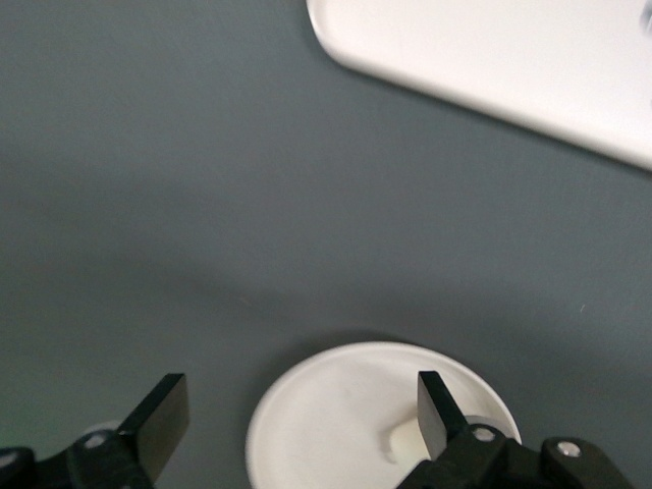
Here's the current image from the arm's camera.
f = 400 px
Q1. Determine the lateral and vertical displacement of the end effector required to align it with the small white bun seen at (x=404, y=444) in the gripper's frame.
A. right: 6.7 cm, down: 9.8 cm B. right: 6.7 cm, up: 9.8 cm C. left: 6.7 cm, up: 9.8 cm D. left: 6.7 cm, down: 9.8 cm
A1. A

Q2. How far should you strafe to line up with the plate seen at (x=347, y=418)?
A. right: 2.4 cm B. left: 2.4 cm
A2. A

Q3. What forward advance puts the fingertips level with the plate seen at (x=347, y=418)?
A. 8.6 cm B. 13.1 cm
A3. B

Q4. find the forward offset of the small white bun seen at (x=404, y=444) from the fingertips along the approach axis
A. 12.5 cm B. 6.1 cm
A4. A

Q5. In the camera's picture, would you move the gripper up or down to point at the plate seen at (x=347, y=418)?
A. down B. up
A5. A

